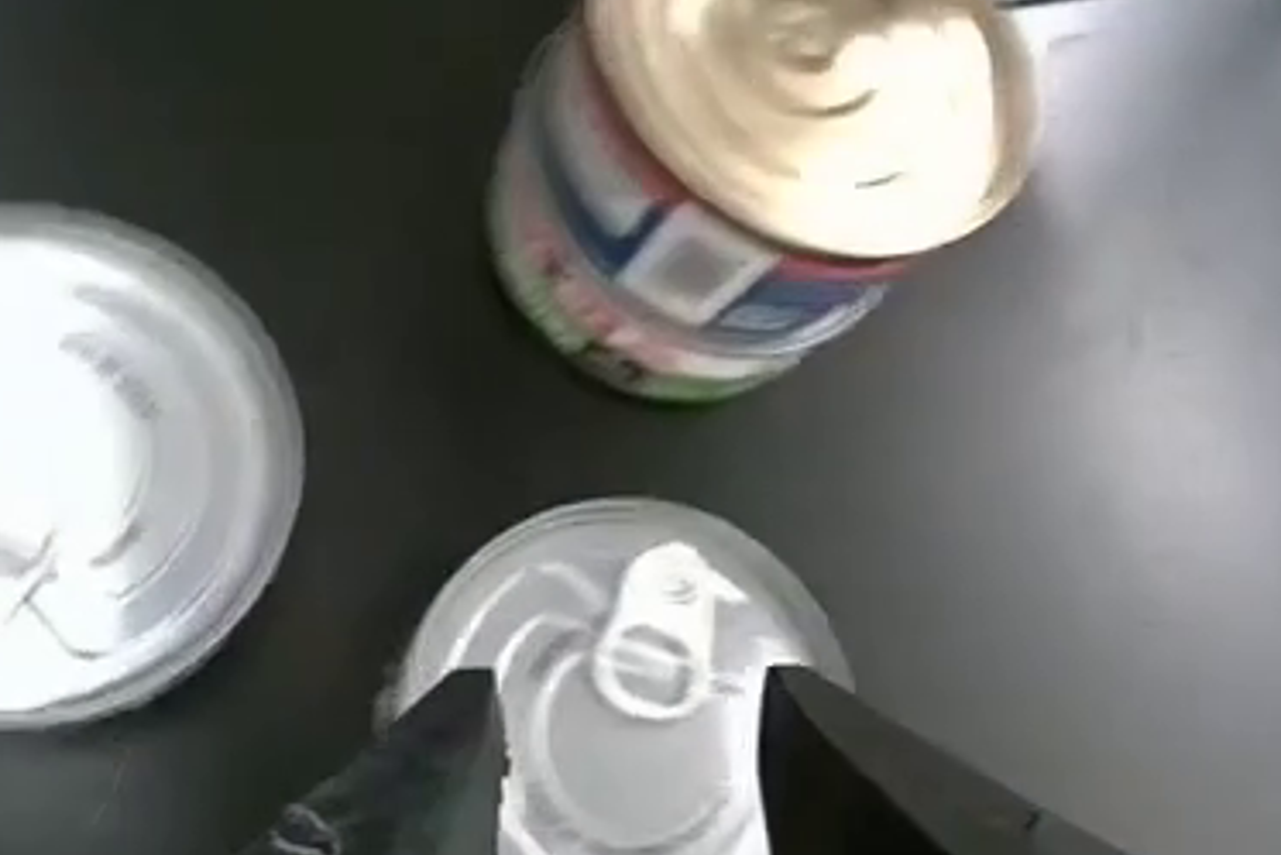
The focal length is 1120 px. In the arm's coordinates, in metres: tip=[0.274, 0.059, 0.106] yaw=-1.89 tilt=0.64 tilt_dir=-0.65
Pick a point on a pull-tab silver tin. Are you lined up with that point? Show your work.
Pull-tab silver tin: at (623, 733)
Going straight down, the gripper lands at: (466, 765)
Offset right in the picture ~ 0.023 m
Offset up in the picture ~ 0.006 m
Picture right, in the arm's axes = (cos(yaw), sin(yaw)) = (cos(-1.89), sin(-1.89)) = (-0.314, -0.949)
Picture up, in the arm's axes = (-sin(yaw), cos(yaw)) = (0.949, -0.314)
Move = offset right * picture right + offset up * picture up = 0.023 * (-0.314, -0.949) + 0.006 * (0.949, -0.314) = (-0.002, -0.024) m
Goal = tip + move = (0.274, 0.059) + (-0.002, -0.024) = (0.272, 0.035) m
Distance to move = sqrt((-0.002)**2 + (-0.024)**2) = 0.024 m
Lined up (within 0.02 m)? 0.024 >= 0.02, so no
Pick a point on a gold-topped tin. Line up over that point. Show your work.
Gold-topped tin: at (791, 132)
Going straight down, the gripper lands at: (466, 765)
Offset right in the picture ~ 0.042 m
Offset up in the picture ~ 0.102 m
Picture right, in the arm's axes = (cos(yaw), sin(yaw)) = (cos(-1.89), sin(-1.89)) = (-0.314, -0.949)
Picture up, in the arm's axes = (-sin(yaw), cos(yaw)) = (0.949, -0.314)
Move = offset right * picture right + offset up * picture up = 0.042 * (-0.314, -0.949) + 0.102 * (0.949, -0.314) = (0.084, -0.072) m
Goal = tip + move = (0.274, 0.059) + (0.084, -0.072) = (0.358, -0.013) m
Distance to move = sqrt(0.084**2 + (-0.072)**2) = 0.111 m
Lined up before the move (within 0.02 m)? 0.111 >= 0.02, so no
